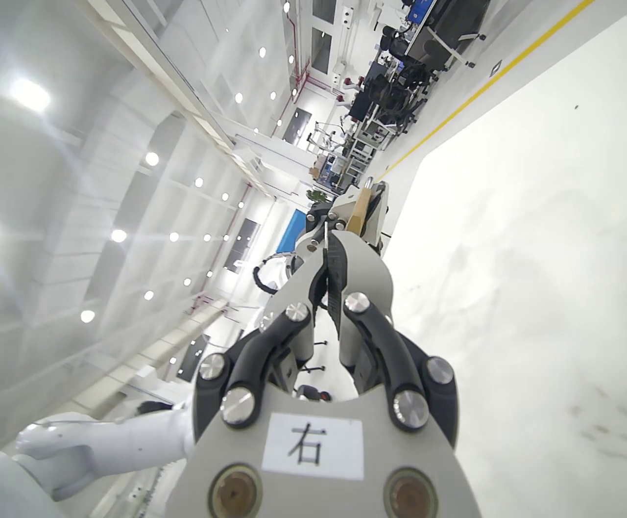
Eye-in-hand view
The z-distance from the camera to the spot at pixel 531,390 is 6.7 inches.
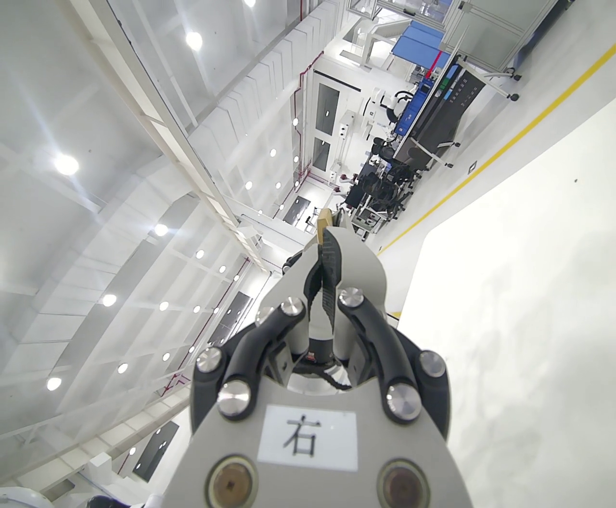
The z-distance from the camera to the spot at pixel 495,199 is 17.0 inches.
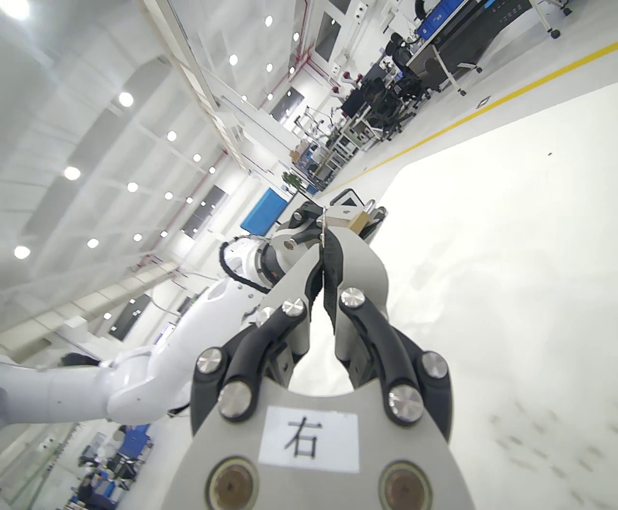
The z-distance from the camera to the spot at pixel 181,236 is 268.9 inches.
